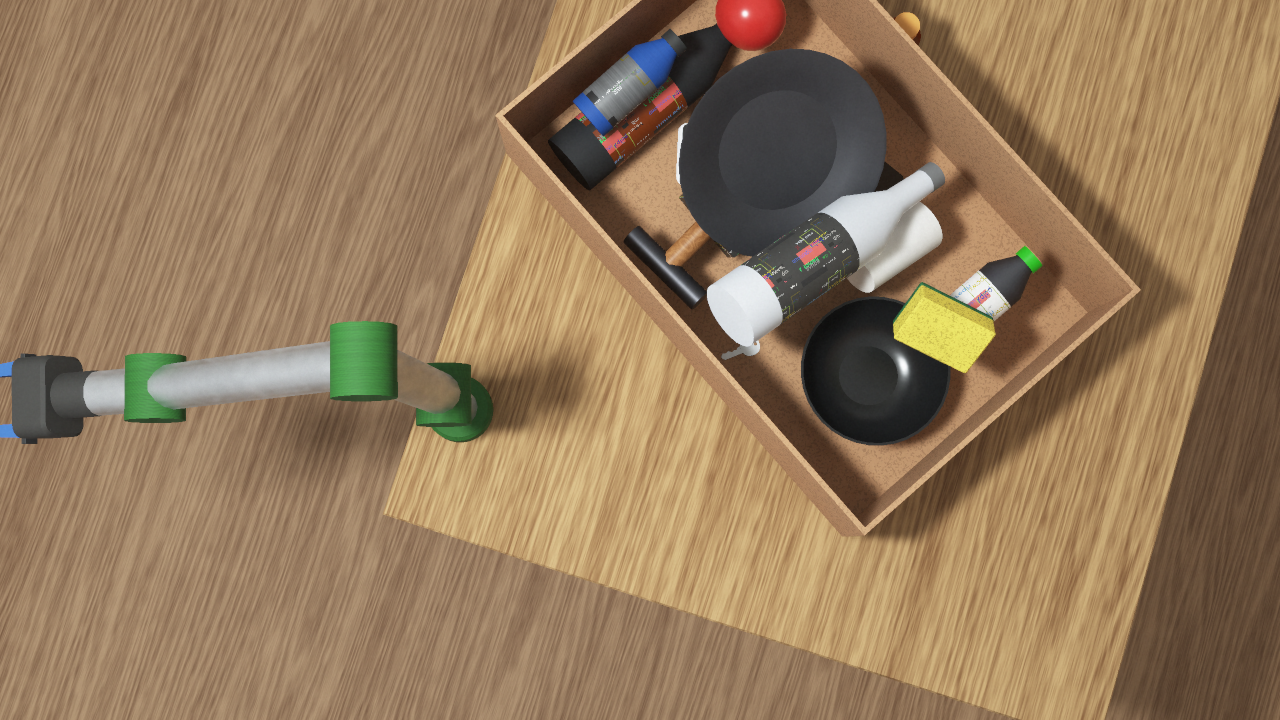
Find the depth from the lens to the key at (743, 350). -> 1.85 metres
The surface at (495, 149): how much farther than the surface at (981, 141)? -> 1.00 metres
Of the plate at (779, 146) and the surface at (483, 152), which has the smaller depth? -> the plate at (779, 146)
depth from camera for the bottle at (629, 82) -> 1.75 metres
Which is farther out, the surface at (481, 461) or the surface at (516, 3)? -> the surface at (516, 3)
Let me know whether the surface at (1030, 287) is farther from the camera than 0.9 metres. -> yes
